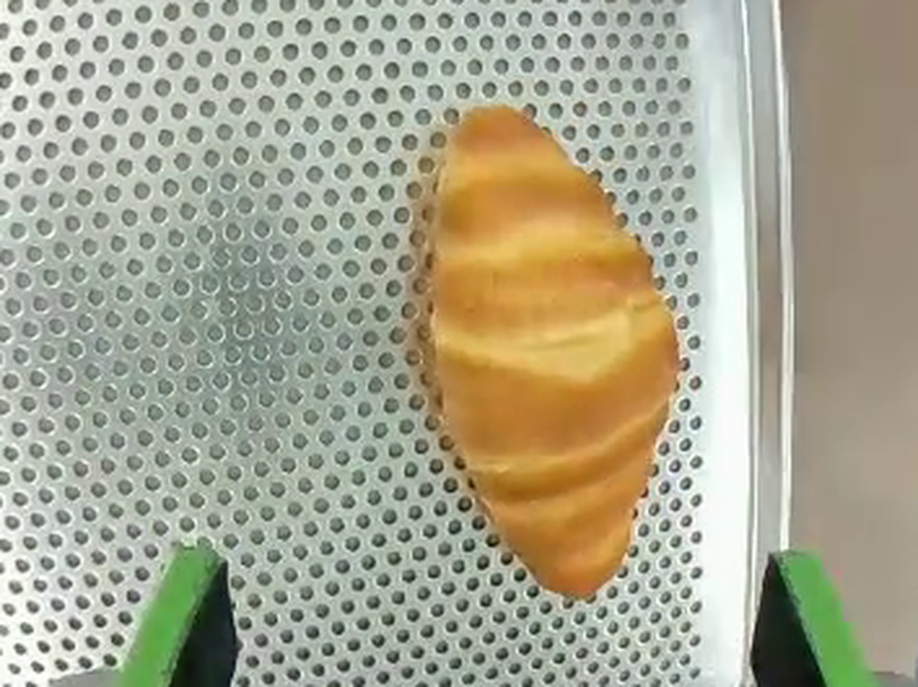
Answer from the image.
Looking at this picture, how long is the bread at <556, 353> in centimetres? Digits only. 13.0
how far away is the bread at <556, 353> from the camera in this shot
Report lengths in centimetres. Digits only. 23.7
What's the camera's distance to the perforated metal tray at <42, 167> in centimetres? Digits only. 23.8
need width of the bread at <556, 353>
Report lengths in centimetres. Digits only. 6.7
